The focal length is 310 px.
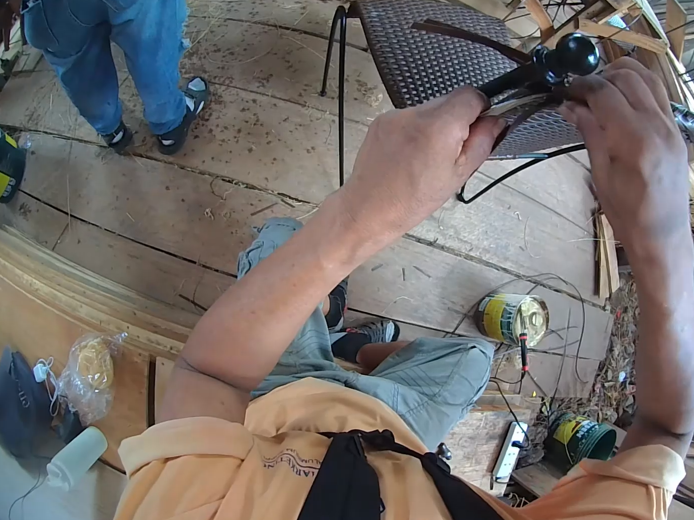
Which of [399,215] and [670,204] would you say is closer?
[670,204]

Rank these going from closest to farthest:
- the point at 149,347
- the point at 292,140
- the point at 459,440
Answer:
the point at 149,347 < the point at 459,440 < the point at 292,140

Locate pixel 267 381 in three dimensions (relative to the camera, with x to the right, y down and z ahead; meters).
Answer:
(-0.125, 0.181, 0.433)

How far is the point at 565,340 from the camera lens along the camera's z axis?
42.57 inches

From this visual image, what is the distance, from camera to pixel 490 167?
1.045 metres

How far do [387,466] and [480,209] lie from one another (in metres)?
0.955

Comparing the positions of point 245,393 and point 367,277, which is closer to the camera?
point 245,393

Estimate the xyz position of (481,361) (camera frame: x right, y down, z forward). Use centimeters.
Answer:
(27.1, 21.0, 56.9)

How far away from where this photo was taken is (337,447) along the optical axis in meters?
0.243

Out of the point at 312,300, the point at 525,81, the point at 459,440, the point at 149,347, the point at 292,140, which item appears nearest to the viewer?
the point at 525,81

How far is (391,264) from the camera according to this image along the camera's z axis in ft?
3.089

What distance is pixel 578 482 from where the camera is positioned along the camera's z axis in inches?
6.87

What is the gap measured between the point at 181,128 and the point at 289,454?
3.182ft

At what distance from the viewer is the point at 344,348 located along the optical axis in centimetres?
78.8

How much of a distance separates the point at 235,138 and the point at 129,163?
0.382 metres

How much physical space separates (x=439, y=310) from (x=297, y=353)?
1.989 feet

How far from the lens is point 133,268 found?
82.0 cm

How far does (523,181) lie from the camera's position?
3.466ft

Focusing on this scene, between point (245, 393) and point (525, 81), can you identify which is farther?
point (245, 393)

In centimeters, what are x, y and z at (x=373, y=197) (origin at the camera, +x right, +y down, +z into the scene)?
(1.6, -3.9, 19.2)

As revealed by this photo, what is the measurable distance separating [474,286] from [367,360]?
496 millimetres

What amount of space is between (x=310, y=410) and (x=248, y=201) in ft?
2.229

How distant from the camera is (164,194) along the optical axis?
0.820m
